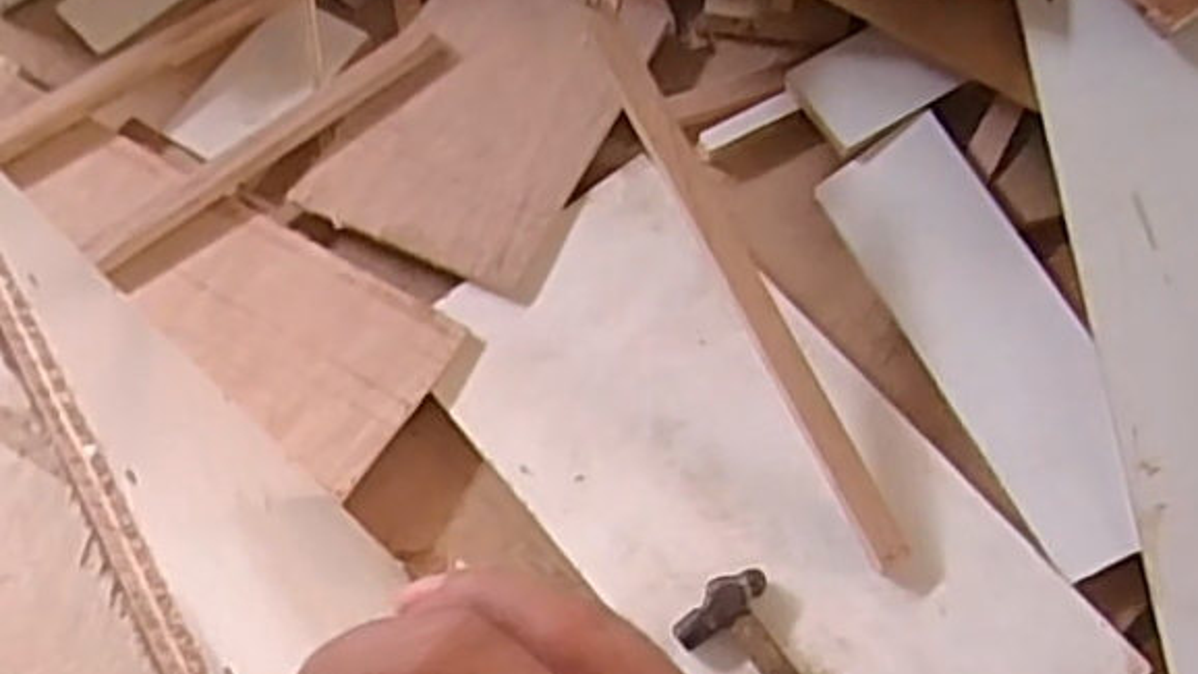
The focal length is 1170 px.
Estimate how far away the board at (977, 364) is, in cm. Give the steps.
Edge pixels: (875, 144), (1136, 552)
Physical span ~ 31.7 cm
Span in the image = sqrt((1136 - 875)**2 + (552 - 144)**2) = 484 px
Distance = focal length * physical span / span in the image = 1170 * 31.7 / 484 = 76.6 cm
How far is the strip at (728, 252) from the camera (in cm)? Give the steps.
Edge pixels: (593, 9), (896, 562)
Physical span ~ 39.1 cm
Span in the image = sqrt((896 - 593)**2 + (562 - 9)**2) = 631 px
Distance = focal length * physical span / span in the image = 1170 * 39.1 / 631 = 72.5 cm
